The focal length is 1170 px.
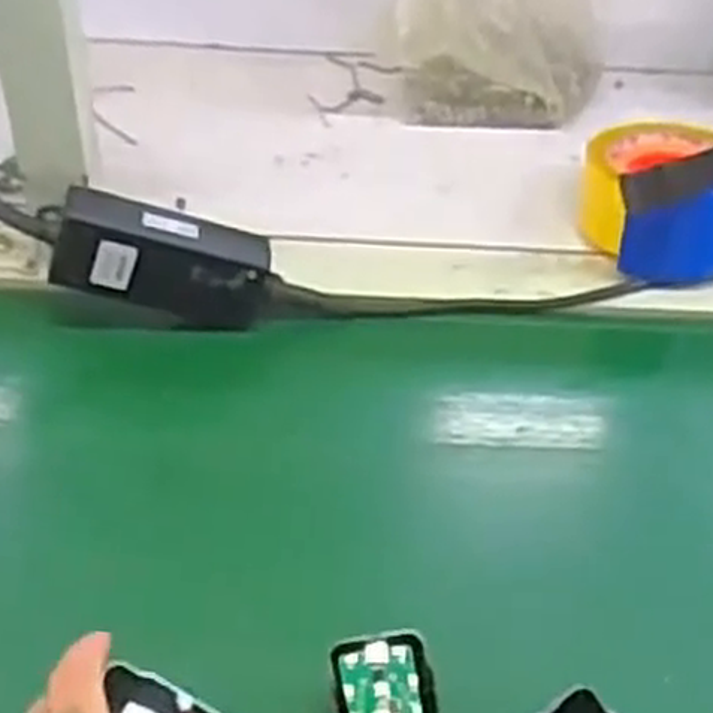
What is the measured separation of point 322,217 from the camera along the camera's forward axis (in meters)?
0.771

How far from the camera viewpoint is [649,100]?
0.916m

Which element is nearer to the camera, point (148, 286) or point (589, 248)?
point (148, 286)

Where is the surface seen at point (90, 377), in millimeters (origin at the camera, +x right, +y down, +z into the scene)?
(-185, 15, 824)

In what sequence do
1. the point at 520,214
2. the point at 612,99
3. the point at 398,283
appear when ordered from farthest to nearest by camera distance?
the point at 612,99 → the point at 520,214 → the point at 398,283

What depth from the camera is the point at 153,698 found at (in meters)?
0.470

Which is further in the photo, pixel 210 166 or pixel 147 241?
pixel 210 166

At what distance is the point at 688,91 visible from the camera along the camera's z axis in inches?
36.33

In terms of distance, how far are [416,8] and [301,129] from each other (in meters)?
0.118

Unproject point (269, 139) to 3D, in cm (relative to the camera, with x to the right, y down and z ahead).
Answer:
(-6.0, -15.0, 83.6)

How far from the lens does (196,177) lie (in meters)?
0.790

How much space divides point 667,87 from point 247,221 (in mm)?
373

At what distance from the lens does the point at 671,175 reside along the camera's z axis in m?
0.691

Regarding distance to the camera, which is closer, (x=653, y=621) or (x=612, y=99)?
(x=653, y=621)

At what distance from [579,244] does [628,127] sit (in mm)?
90

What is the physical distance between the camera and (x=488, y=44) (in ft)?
2.623

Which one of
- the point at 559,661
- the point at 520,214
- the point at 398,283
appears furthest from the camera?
the point at 520,214

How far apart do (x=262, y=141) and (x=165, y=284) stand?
0.207 m

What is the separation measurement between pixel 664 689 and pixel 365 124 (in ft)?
1.474

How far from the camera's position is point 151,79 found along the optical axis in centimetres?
88.7

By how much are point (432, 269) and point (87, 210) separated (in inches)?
8.14

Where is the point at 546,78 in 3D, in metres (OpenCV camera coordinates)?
(0.134, -0.195, 0.839)

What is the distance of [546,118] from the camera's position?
854mm
